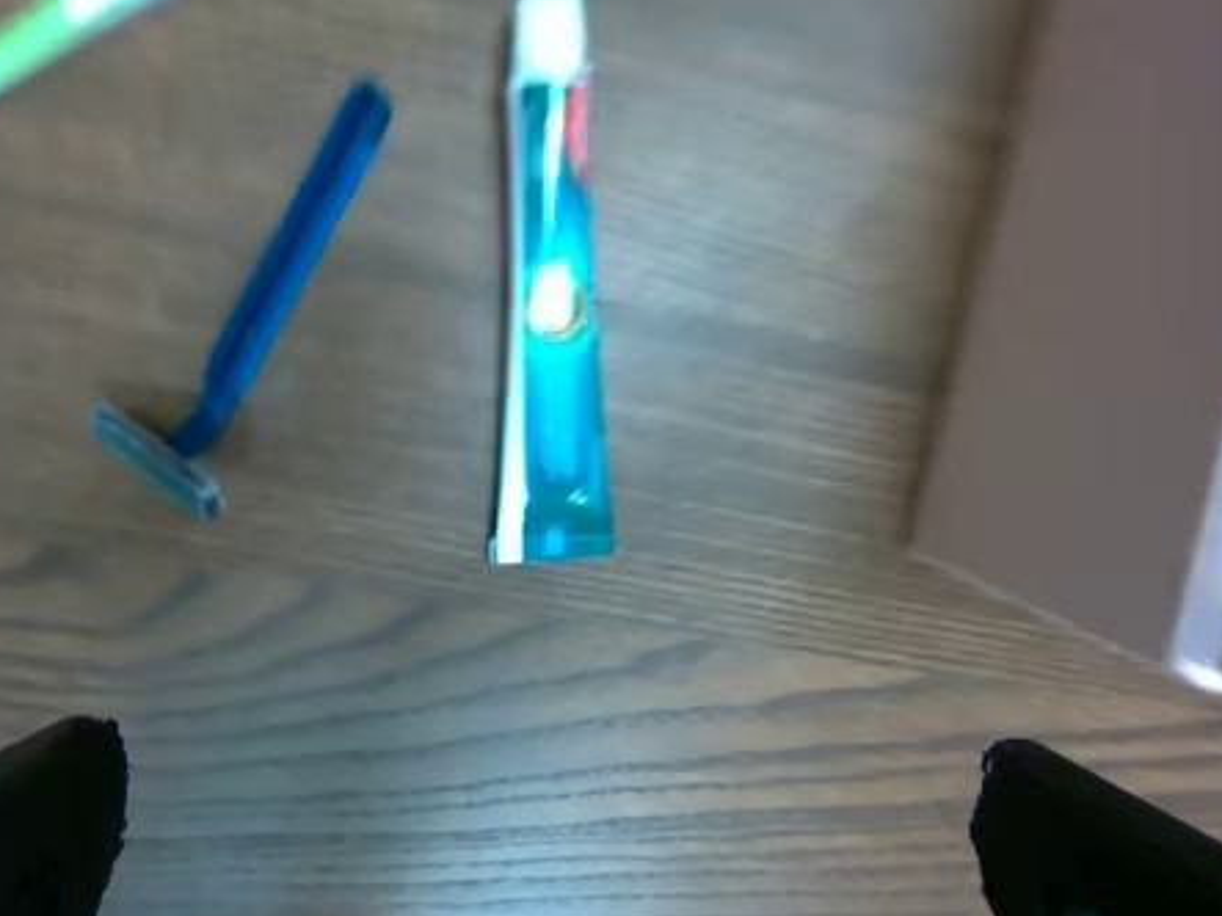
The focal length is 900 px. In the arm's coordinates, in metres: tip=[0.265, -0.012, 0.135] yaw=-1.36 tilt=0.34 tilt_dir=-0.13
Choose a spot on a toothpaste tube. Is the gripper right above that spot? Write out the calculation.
Toothpaste tube: at (553, 503)
Spot straight below the gripper: (477, 499)
Gap right in the picture ≈ 0.020 m
Gap up in the picture ≈ 0.001 m
Picture right, in the arm's axes = (cos(yaw), sin(yaw)) = (cos(-1.36), sin(-1.36)) = (0.209, -0.978)
Picture up, in the arm's axes = (-sin(yaw), cos(yaw)) = (0.978, 0.209)
Move = gap right × picture right + gap up × picture up = 0.020 × (0.209, -0.978) + 0.001 × (0.978, 0.209) = (0.005, -0.019) m
New position = tip + move = (0.265, -0.012) + (0.005, -0.019) = (0.270, -0.031) m
Length of the move = √(0.005² + (-0.019)²) = 0.01965 m
Lined up (within 0.02 m)? 0.01965 < 0.02, so yes
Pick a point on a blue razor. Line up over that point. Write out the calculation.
Blue razor: at (161, 453)
Spot straight below the gripper: (477, 499)
Gap right in the picture ≈ -0.080 m
Gap up in the picture ≈ 0.015 m
Picture right, in the arm's axes = (cos(yaw), sin(yaw)) = (cos(-1.36), sin(-1.36)) = (0.209, -0.978)
Picture up, in the arm's axes = (-sin(yaw), cos(yaw)) = (0.978, 0.209)
Move = gap right × picture right + gap up × picture up = -0.080 × (0.209, -0.978) + 0.015 × (0.978, 0.209) = (-0.002, 0.081) m
New position = tip + move = (0.265, -0.012) + (-0.002, 0.081) = (0.263, 0.069) m
Length of the move = √((-0.002)² + 0.081²) = 0.081 m
Lined up already (within 0.02 m)? 0.081 ≥ 0.02, so no
